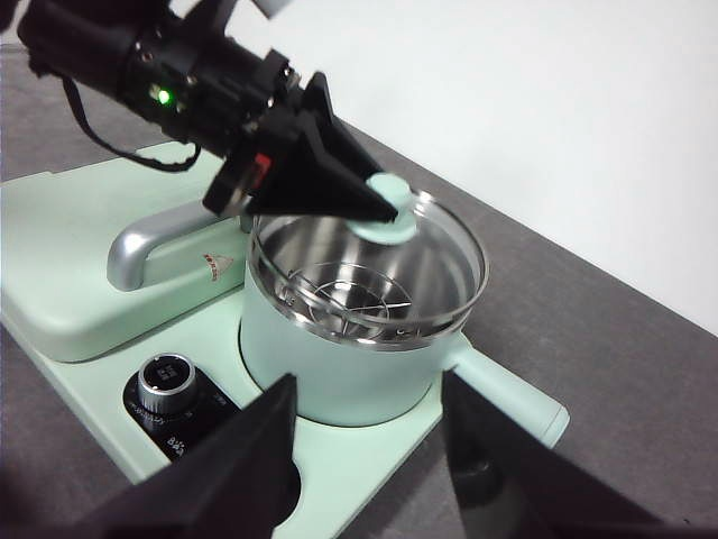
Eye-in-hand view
Which is further into the scene, point 436,148 or point 334,365? -> Point 436,148.
Checking: how far is point 552,390 from my camera right now? -> 489 millimetres.
What's the camera's distance to point 541,145? -> 675 millimetres.
